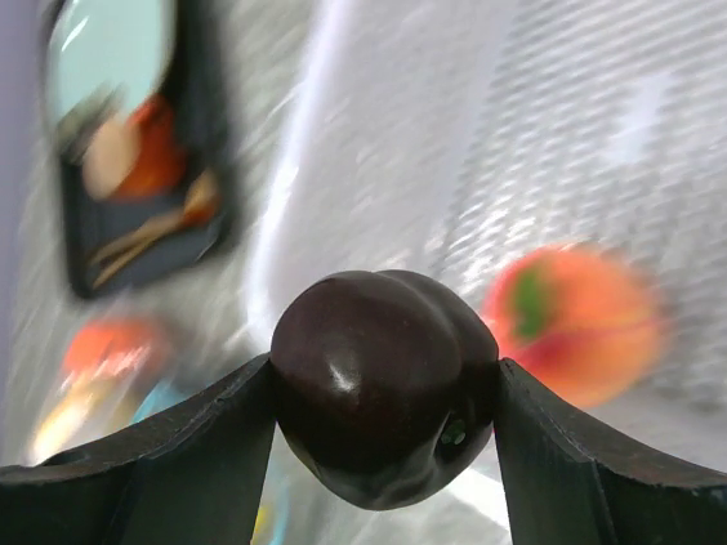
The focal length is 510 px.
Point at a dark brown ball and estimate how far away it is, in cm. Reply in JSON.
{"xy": [382, 367], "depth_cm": 12.1}
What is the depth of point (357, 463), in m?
0.123
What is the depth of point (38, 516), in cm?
5.2
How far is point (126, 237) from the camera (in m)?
0.484
